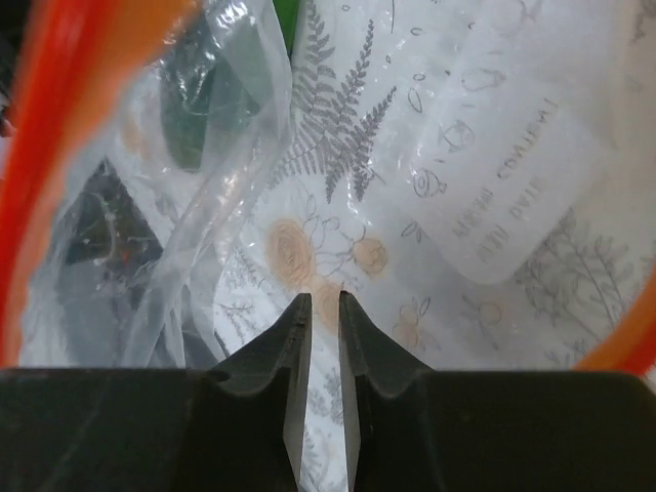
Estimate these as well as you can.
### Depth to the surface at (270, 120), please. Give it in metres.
0.199m

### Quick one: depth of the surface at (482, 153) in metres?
0.138m

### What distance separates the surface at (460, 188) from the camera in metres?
0.146m

